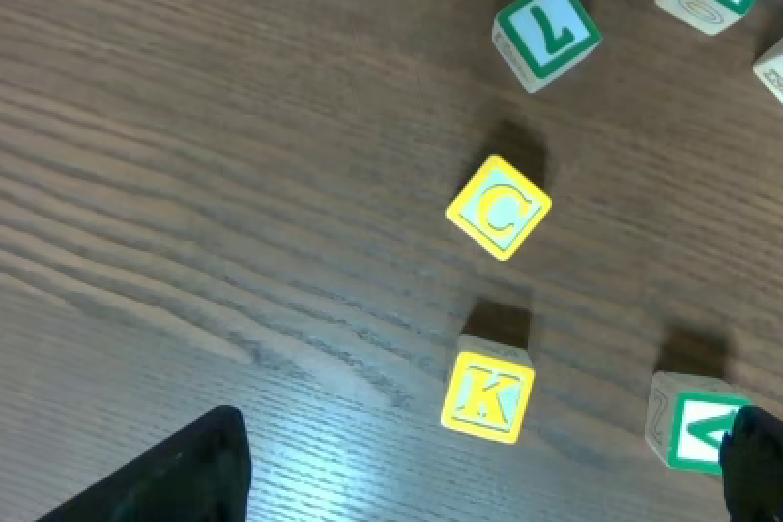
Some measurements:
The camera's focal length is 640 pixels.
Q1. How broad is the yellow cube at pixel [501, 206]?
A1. Looks like 1.2 inches.

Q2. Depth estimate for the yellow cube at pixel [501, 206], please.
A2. Estimated at 9.5 inches.

